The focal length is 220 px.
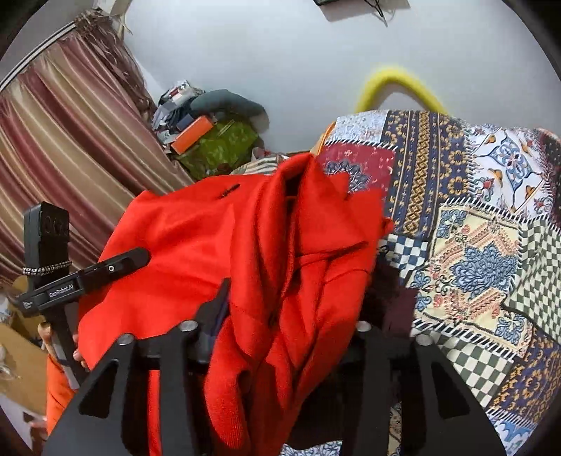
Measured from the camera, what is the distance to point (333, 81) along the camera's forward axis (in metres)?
0.95

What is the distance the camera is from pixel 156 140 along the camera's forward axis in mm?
1347

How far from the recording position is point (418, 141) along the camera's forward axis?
1.092 ft

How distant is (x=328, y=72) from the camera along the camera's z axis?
91.4 cm

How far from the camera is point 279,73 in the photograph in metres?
1.04

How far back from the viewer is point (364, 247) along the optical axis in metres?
0.10

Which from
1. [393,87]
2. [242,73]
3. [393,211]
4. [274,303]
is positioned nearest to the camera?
[274,303]

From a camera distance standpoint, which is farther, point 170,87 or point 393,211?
point 170,87

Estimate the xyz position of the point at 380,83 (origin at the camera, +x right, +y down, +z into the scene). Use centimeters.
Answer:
(55.4, -76.8, 82.4)

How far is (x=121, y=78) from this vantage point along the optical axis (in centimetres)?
107.5

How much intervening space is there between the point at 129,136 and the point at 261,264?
1.68 metres

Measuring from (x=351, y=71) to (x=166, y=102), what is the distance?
4.095 feet

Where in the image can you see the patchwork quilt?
(473, 224)

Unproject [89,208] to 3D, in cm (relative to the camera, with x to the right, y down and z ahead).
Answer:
(-127.2, -16.0, 108.6)

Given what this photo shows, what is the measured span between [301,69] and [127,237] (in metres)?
1.26

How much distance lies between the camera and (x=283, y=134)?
1472mm

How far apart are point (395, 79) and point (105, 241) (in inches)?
80.58

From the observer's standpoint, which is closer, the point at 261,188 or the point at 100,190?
the point at 261,188
